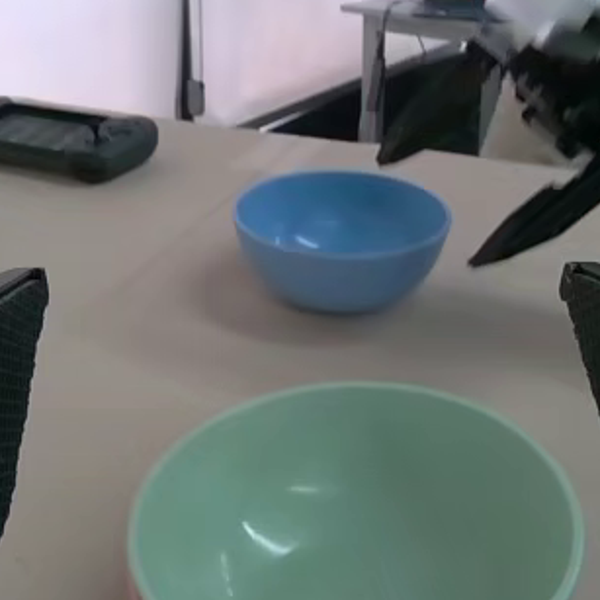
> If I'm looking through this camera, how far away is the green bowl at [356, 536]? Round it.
29 cm or so.
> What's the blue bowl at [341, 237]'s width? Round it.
roughly 12 cm
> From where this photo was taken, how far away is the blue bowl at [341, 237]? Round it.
That's 52 cm.
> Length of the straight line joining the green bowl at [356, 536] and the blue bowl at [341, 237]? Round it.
Around 26 cm, point to point.
